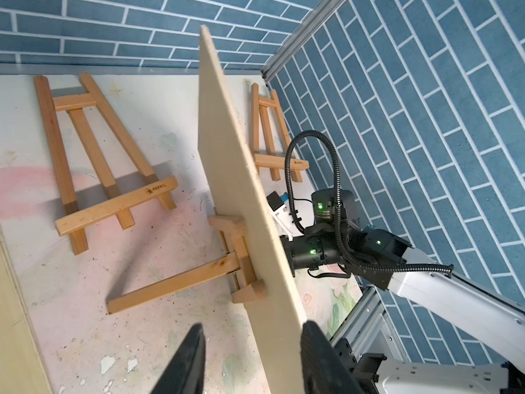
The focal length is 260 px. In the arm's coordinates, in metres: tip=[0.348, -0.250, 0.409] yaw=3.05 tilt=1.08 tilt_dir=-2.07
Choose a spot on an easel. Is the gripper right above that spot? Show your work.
Easel: pixel (240, 251)
Where the gripper would land: (93, 323)
Error right in the image ≈ 0.122 m
Error up in the image ≈ 0.074 m
Image right, in the arm's axes = (cos(yaw), sin(yaw)) = (cos(3.05), sin(3.05)) = (-0.996, 0.091)
Image up, in the arm's axes = (-sin(yaw), cos(yaw)) = (-0.091, -0.996)
Move = error right × image right + error up × image up = 0.122 × (-0.996, 0.091) + 0.074 × (-0.091, -0.996) = (-0.128, -0.063) m
Goal = tip + move = (0.348, -0.250) + (-0.128, -0.063) = (0.220, -0.313) m
Length of the move = √((-0.128)² + (-0.063)²) = 0.143 m
Lined up (within 0.02 m)? 0.143 ≥ 0.02, so no
